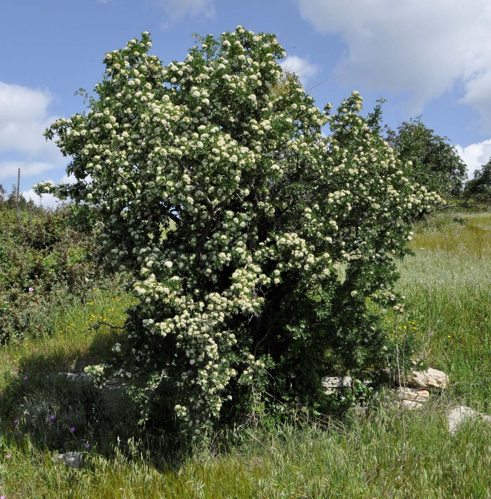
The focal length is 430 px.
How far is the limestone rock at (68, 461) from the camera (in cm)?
466.4
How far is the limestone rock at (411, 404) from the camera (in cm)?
495.9
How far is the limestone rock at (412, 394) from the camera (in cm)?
519.9
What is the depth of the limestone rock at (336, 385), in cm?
533.2
